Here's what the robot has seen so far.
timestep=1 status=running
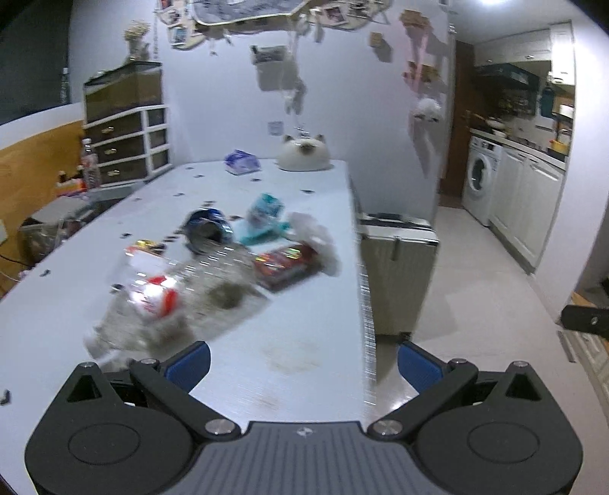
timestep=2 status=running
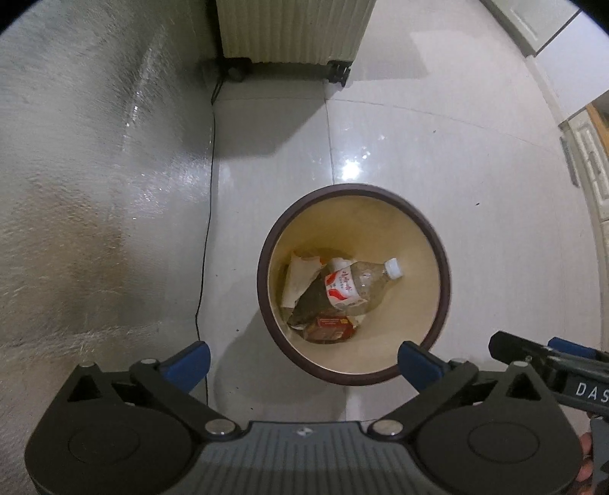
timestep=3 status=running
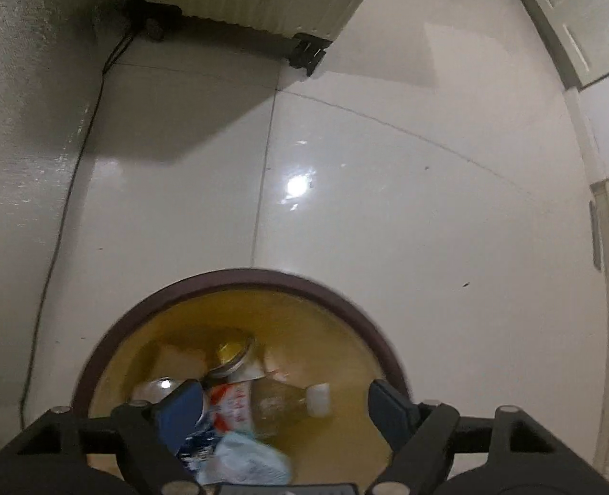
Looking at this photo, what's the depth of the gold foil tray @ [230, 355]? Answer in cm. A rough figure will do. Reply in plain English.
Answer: 36 centimetres, roughly.
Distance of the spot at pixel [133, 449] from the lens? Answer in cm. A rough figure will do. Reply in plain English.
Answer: Somewhere near 7 centimetres.
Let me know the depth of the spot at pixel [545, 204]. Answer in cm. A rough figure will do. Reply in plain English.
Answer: The camera is 82 centimetres from the spot at pixel [545, 204].
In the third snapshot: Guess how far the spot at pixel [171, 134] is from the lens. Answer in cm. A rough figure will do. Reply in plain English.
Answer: I'd say 50 centimetres.
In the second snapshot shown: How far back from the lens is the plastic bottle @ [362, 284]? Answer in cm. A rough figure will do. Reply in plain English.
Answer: That's 44 centimetres.
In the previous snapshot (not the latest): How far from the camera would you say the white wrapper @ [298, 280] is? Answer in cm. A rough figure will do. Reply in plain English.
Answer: Close to 47 centimetres.
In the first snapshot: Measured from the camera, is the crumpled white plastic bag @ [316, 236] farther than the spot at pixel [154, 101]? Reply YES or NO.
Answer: NO.
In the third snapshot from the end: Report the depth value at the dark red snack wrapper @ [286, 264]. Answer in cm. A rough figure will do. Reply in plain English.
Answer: The depth is 38 centimetres.
